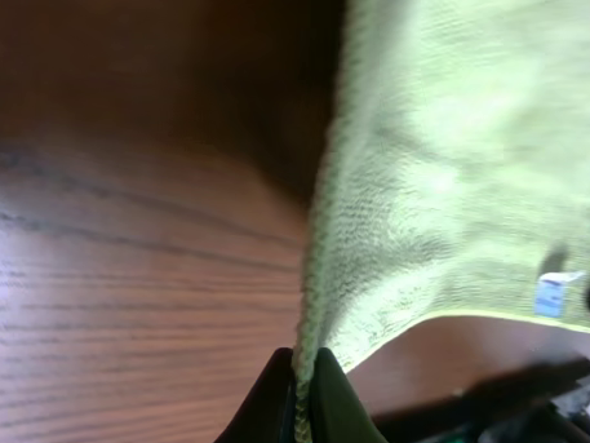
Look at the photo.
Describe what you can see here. A dark gripper at the bottom of the view is at the edge of a pale green cloth, above a brown wood-grain surface.
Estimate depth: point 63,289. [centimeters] ~11.8 cm.
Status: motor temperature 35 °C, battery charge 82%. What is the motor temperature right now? The motor temperature is 35 °C.
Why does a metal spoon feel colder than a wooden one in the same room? Metal conducts heat away from your hand faster than wood does.
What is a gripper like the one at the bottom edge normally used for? Grasping and holding things
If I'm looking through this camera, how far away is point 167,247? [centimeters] ~13.0 cm.
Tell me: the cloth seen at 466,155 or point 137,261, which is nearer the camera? Point 137,261.
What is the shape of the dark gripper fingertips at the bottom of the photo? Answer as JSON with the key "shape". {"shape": "tapered"}
